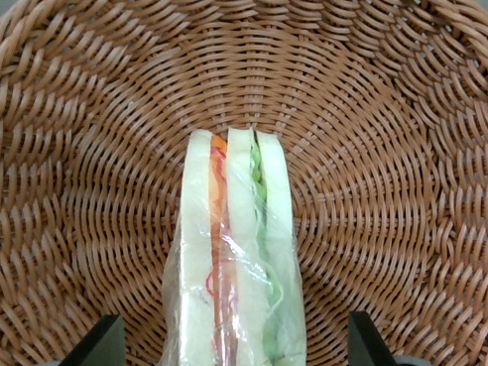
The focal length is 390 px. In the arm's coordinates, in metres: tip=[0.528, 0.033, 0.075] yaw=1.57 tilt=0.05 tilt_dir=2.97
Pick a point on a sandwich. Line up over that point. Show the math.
Sandwich: at (235, 271)
Spot straight below the gripper: (233, 301)
Error right in the image ≈ 0.001 m
Error up in the image ≈ 0.016 m
Image right, in the arm's axes = (cos(yaw), sin(yaw)) = (cos(1.57), sin(1.57)) = (0.001, 1.000)
Image up, in the arm's axes = (-sin(yaw), cos(yaw)) = (-1.000, 0.001)
Move = error right · image right + error up · image up = 0.001 · (0.001, 1.000) + 0.016 · (-1.000, 0.001) = (-0.016, 0.001) m
Target = tip + move = (0.528, 0.033) + (-0.016, 0.001) = (0.512, 0.034) m
Length of the move = √((-0.016)² + 0.001²) = 0.016 m
Lined up before moving (within 0.02 m)? 0.016 < 0.02, so yes
